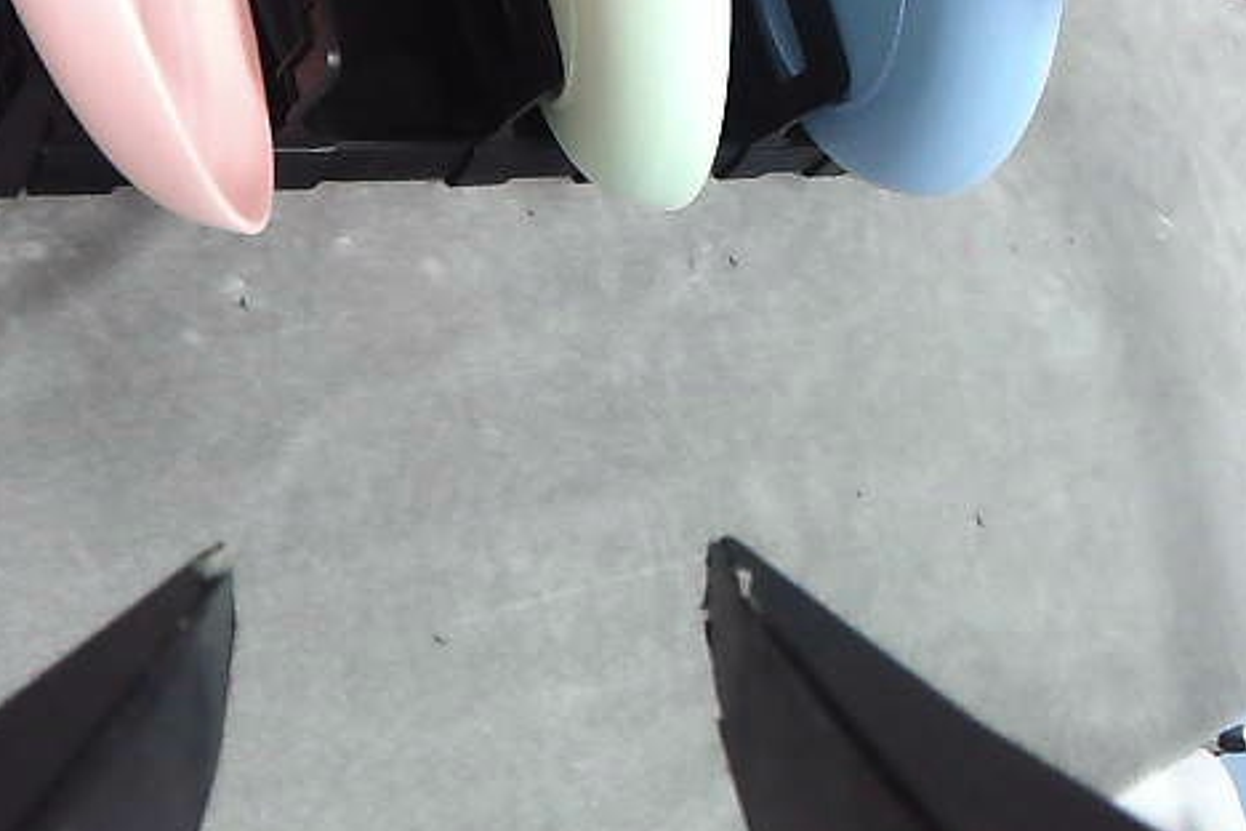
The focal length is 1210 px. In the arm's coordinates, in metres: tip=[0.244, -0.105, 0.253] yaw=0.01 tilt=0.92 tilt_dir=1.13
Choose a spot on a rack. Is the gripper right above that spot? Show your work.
Rack: pixel (387, 1)
Where the gripper would land: (17, 754)
Offset right in the image ≈ 0.079 m
Offset up in the image ≈ 0.244 m
Image right, in the arm's axes = (cos(yaw), sin(yaw)) = (cos(0.01), sin(0.01)) = (1.000, 0.010)
Image up, in the arm's axes = (-sin(yaw), cos(yaw)) = (-0.010, 1.000)
Move = offset right × image right + offset up × image up = 0.079 × (1.000, 0.010) + 0.244 × (-0.010, 1.000) = (0.077, 0.245) m
New position = tip + move = (0.244, -0.105) + (0.077, 0.245) = (0.321, 0.140) m
Length of the move = √(0.077² + 0.245²) = 0.257 m
Lined up (within 0.02 m)? 0.257 ≥ 0.02, so no
